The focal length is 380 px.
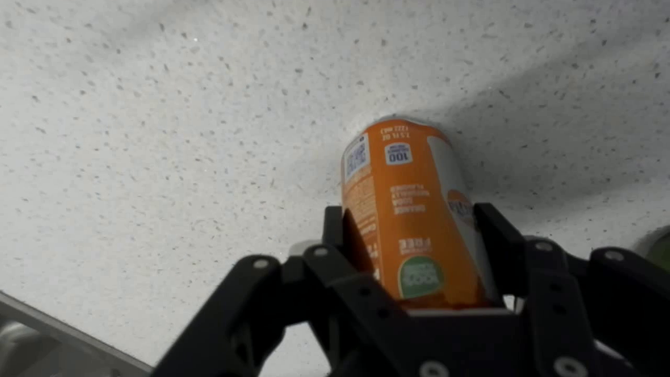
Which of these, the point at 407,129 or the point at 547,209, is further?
the point at 547,209

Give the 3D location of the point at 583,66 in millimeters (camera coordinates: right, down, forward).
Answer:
(104, -50, 163)

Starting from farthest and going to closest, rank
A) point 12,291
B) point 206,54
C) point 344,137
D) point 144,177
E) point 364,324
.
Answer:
point 12,291 > point 144,177 > point 344,137 > point 206,54 > point 364,324

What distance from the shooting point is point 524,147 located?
0.633 ft

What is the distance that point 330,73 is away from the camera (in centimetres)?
17.0

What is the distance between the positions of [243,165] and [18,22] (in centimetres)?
11.1

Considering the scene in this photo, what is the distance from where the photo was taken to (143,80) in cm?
17.6

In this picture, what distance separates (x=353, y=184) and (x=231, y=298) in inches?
3.15

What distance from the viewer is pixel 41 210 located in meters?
0.242

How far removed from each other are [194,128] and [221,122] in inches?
0.59

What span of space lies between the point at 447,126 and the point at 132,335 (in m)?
0.348

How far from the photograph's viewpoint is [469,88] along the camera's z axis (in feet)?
0.564

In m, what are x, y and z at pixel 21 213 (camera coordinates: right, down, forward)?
(-0.203, 0.019, 0.245)

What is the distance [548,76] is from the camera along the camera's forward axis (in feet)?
0.545

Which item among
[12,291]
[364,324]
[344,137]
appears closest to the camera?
[364,324]

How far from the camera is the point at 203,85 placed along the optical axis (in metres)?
0.177

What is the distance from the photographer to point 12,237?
263 millimetres

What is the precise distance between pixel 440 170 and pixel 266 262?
0.080 meters

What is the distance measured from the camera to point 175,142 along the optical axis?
20.0cm

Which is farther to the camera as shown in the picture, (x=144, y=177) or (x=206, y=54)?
(x=144, y=177)

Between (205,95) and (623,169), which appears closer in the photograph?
(205,95)

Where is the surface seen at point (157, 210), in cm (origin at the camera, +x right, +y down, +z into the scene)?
(-11.2, 1.6, 23.7)
